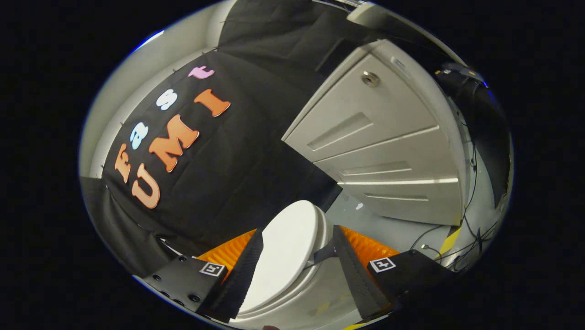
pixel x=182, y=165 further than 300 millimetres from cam Yes.
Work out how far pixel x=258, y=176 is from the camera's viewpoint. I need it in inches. 24 inches.
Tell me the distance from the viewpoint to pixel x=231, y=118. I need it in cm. 58 centimetres.
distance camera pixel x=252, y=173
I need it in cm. 61 centimetres.
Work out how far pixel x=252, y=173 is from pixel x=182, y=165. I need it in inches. 13 inches.
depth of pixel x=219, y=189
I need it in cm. 56 centimetres.
